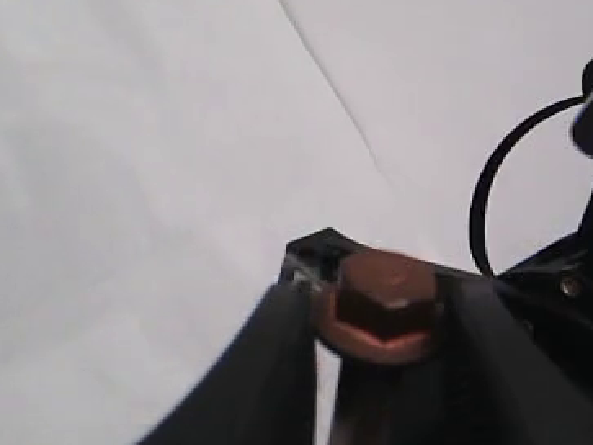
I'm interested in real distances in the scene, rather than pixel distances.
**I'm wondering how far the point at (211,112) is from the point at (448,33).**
25.9 cm or so.

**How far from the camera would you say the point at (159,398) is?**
Depth: 51.0 cm.

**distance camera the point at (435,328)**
The camera is 11.5 cm from the point at (435,328).

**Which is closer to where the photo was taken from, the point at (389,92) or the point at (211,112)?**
the point at (211,112)

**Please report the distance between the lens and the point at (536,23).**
I'd say 73.3 cm.

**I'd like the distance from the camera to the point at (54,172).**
Somewhere near 53.3 cm.

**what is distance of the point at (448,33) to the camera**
About 78.2 cm from the camera.

